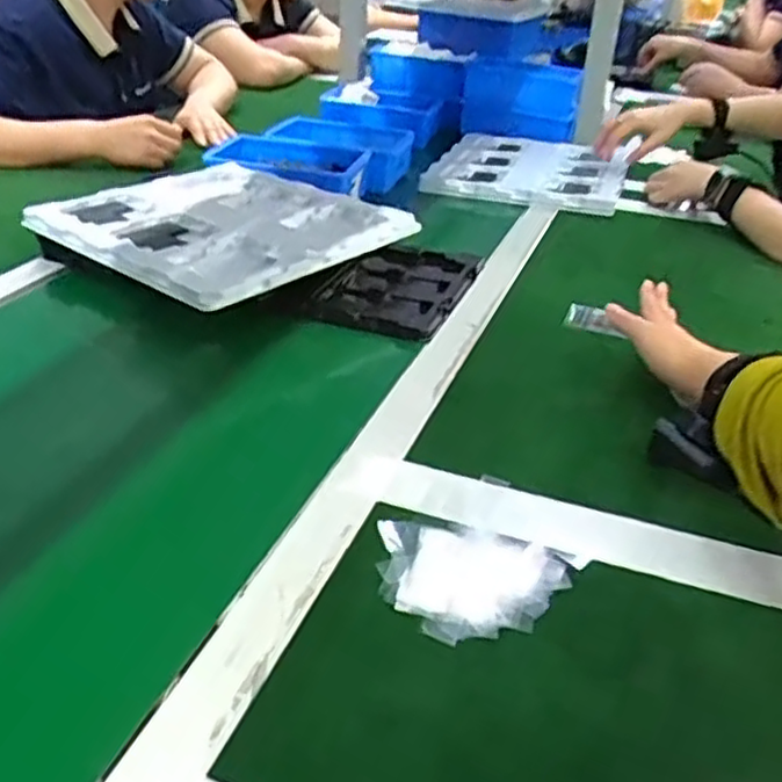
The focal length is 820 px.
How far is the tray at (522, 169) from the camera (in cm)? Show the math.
Edges: (432, 165), (624, 183)
Actual size ≈ 30.1 cm
Apparent size = √((624 − 432)² + (183 − 165)²) = 193 px
Distance from the camera = focal length × actual size ÷ apparent size = 820 × 30.1 ÷ 193 = 127.9 cm
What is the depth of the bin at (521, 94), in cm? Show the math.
Edges: (462, 93), (578, 104)
Actual size ≈ 20.4 cm
Apparent size = √((578 − 462)² + (104 − 93)²) = 117 px
Distance from the camera = focal length × actual size ÷ apparent size = 820 × 20.4 ÷ 117 = 143.0 cm
